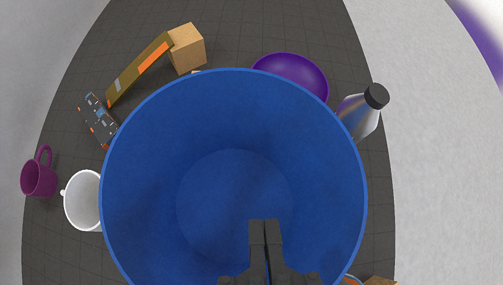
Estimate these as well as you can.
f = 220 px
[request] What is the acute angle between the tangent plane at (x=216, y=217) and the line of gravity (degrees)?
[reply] Around 90°
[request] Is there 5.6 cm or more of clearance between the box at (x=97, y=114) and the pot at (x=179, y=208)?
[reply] Yes
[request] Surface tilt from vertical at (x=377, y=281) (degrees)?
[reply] Around 0°
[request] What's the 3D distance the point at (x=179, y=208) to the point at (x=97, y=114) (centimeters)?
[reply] Around 22.1 cm
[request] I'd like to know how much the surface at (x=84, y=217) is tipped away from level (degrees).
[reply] Around 90°
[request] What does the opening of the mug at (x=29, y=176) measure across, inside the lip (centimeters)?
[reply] Around 6.5 cm
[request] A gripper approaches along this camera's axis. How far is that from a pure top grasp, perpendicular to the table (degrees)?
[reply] Around 21°
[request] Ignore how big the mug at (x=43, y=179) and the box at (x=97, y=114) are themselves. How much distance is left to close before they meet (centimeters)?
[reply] Around 10.0 cm
